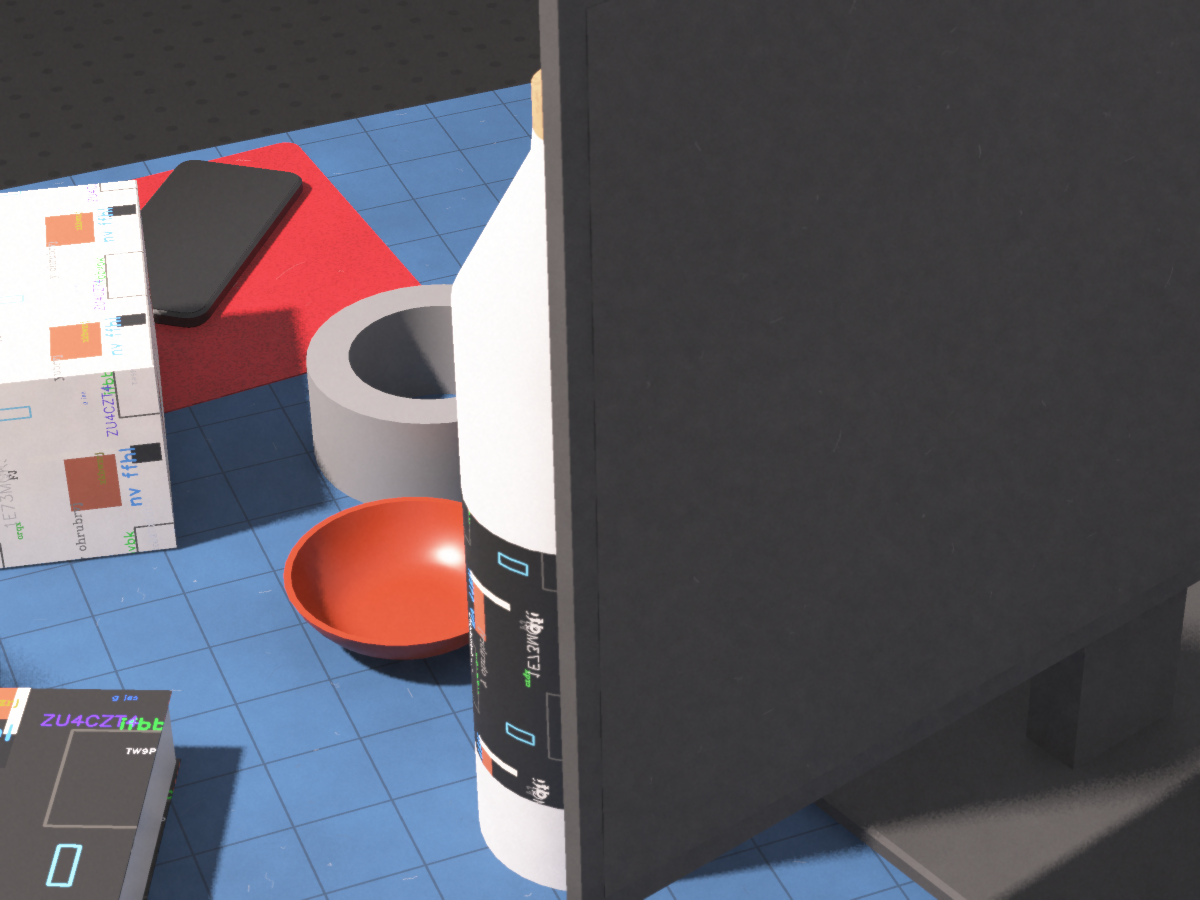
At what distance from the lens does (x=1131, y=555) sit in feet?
3.388

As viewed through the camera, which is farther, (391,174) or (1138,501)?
(391,174)

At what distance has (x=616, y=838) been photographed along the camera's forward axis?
35.93 inches

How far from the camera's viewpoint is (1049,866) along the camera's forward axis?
105.2 centimetres

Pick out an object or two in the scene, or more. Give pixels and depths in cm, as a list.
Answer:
- bowl [385, 578]: 121.0 cm

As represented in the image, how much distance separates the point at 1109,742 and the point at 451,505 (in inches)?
11.59

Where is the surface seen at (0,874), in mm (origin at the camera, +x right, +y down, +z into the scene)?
(-212, 150, 1020)

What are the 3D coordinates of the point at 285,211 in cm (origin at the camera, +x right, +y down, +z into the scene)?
(-16.0, -12.1, 146.1)

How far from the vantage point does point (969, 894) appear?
104.0 centimetres

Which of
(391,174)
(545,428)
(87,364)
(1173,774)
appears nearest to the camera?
(545,428)

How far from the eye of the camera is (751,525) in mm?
884

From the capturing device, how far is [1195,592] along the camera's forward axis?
1183 mm

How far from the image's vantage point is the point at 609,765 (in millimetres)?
893

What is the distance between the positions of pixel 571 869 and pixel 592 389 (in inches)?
7.18

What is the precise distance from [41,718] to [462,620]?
185 mm

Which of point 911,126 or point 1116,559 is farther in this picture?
point 1116,559

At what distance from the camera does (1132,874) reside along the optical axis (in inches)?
41.24

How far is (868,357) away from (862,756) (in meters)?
0.165
